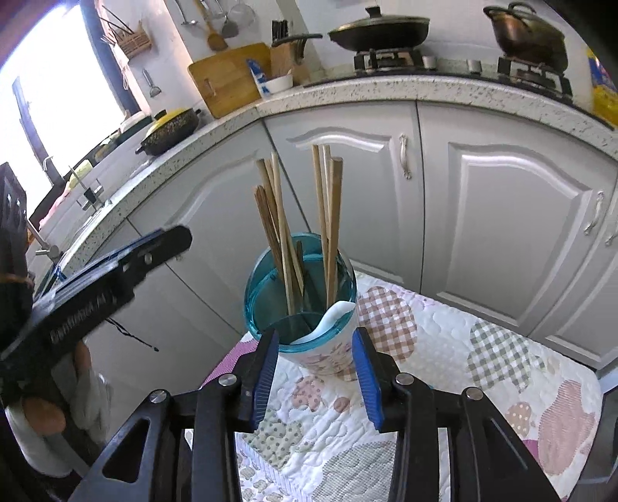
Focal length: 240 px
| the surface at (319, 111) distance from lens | 47.5 cm |
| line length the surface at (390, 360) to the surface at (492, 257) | 57.7 cm |
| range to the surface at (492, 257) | 47.6 cm |
